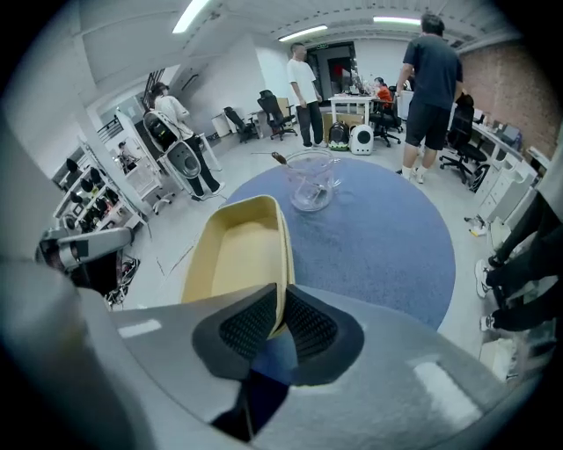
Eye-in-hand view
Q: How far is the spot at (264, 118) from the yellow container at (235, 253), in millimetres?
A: My estimate is 3753 millimetres.
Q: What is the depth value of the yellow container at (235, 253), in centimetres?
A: Roughly 16.7 centimetres from the viewpoint.
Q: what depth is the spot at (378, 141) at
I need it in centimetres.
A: It's roughly 180.4 centimetres from the lens.
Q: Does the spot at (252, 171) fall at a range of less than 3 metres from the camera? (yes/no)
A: yes
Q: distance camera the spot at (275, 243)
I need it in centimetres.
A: The camera is 16.0 centimetres from the spot at (275, 243).
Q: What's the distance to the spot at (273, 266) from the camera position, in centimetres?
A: It's 14.7 centimetres away.
